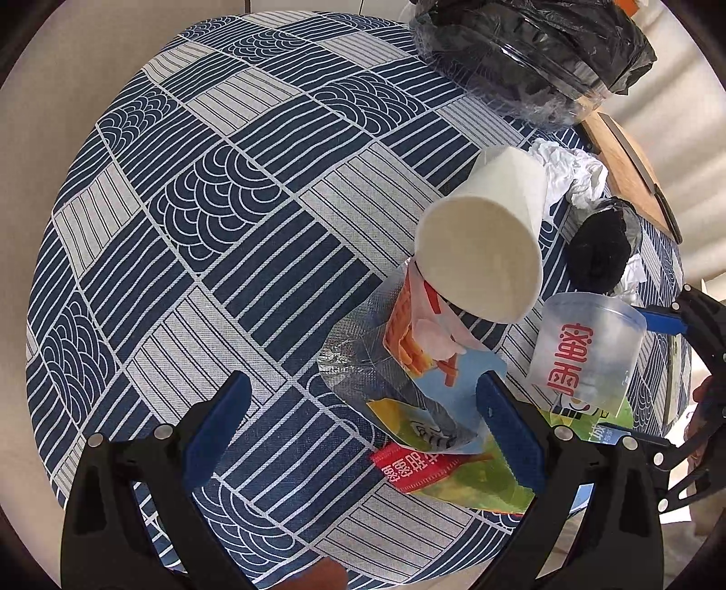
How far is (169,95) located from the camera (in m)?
0.157

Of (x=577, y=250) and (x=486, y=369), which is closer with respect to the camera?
(x=486, y=369)

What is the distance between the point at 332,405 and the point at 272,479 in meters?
0.054

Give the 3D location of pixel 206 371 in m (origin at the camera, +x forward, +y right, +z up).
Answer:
(0.126, -0.081, -0.040)

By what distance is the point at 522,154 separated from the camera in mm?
131

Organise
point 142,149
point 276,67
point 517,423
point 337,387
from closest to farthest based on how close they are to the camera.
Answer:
1. point 517,423
2. point 337,387
3. point 142,149
4. point 276,67

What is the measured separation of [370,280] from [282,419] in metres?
0.087

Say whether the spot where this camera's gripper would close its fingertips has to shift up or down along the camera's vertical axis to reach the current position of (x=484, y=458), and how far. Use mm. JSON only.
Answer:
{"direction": "down", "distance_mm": 39}

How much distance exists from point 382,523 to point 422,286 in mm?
140

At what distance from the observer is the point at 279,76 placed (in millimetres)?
179

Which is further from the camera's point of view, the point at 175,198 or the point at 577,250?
the point at 577,250

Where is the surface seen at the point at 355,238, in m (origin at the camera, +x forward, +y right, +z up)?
(0.156, -0.003, 0.032)

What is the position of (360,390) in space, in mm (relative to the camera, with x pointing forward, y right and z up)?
(118, -1, -41)

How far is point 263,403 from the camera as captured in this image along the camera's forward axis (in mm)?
128

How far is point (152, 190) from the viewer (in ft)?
0.457

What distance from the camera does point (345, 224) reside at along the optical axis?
6.17 inches

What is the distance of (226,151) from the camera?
154 mm

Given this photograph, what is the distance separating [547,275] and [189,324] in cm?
24.1

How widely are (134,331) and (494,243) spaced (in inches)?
7.59

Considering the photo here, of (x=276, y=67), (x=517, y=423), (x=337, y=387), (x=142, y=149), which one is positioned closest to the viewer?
(x=517, y=423)

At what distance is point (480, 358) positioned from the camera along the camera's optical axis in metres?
0.134

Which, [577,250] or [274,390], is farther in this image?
[577,250]

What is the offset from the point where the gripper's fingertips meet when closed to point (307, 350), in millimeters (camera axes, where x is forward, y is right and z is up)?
(8, -27, 7)

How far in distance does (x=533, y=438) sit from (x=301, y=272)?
129 millimetres

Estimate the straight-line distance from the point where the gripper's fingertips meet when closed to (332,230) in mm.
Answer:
77

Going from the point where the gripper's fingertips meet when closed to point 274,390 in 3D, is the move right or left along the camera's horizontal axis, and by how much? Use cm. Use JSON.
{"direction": "left", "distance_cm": 4.4}

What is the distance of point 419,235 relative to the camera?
12.7cm
